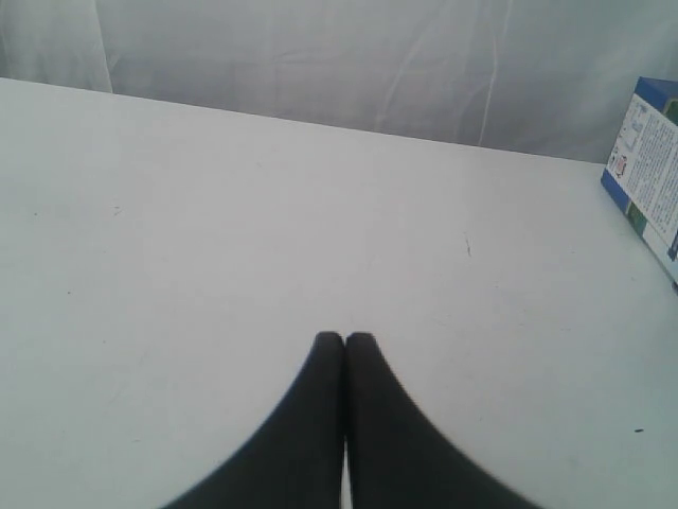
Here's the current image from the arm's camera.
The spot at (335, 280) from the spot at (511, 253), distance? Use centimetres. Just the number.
17.8
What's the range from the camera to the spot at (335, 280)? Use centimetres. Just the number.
43.5
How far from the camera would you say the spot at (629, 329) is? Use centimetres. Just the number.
42.6
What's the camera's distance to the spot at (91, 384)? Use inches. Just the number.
12.9
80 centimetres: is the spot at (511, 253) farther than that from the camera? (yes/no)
no
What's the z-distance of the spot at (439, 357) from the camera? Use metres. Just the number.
0.374
